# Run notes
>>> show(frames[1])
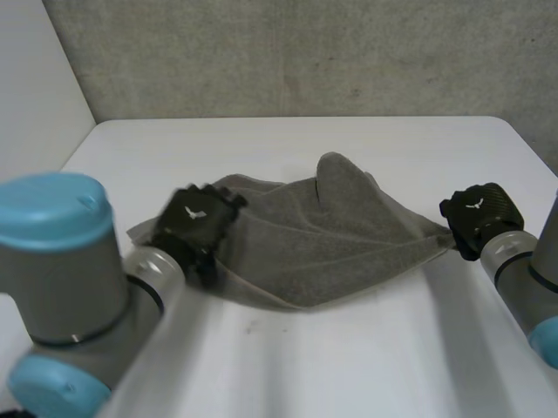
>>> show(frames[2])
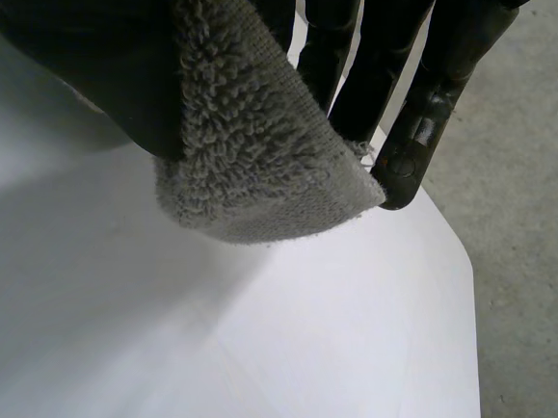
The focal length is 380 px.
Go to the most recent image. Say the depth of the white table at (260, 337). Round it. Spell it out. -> Twenty-two centimetres
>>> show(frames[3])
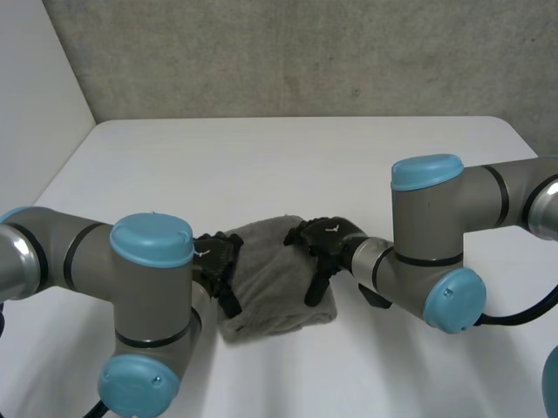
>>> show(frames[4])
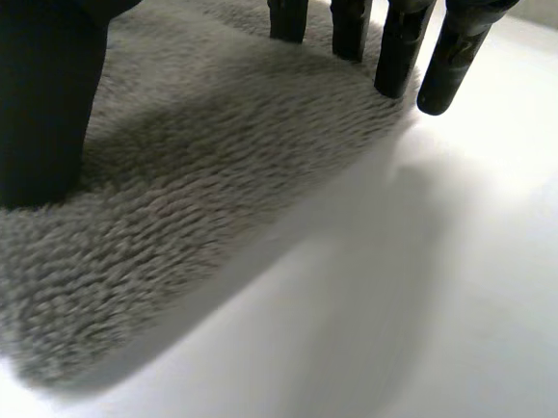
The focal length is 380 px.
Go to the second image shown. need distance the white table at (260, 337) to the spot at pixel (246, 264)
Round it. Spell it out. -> Five centimetres
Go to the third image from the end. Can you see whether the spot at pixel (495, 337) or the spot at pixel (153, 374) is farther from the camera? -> The spot at pixel (495, 337)
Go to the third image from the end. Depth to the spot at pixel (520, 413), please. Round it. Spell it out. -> Seventy-seven centimetres
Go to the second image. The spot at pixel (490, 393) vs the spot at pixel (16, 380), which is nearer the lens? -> The spot at pixel (16, 380)
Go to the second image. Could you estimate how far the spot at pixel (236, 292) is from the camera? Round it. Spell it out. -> Twenty-two centimetres
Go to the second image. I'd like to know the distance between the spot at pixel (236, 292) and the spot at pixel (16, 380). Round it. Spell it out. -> Eleven centimetres
